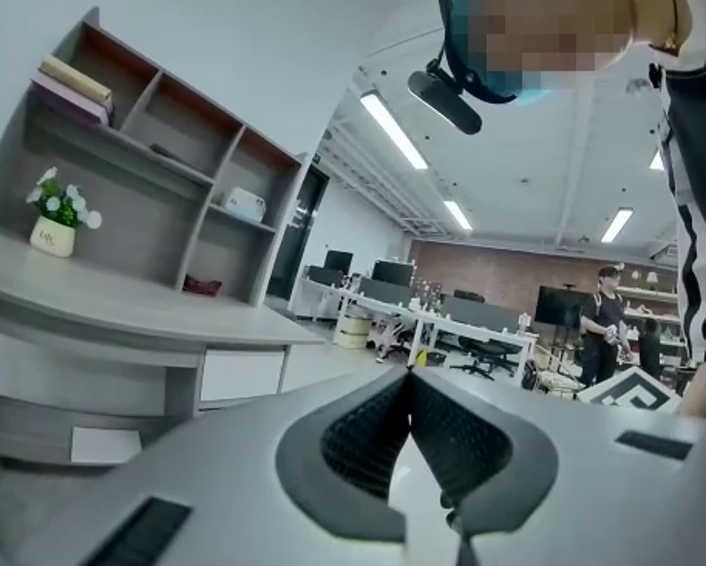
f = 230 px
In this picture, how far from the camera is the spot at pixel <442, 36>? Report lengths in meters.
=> 1.14 m.
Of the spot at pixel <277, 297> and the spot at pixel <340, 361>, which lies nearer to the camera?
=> The spot at pixel <340, 361>.
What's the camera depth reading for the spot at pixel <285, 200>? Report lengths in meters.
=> 0.85 m.
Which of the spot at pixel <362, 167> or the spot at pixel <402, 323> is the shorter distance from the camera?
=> The spot at pixel <402, 323>.
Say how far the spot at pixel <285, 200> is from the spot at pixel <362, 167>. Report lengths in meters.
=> 3.35 m.
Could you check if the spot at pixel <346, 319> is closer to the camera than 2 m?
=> No.
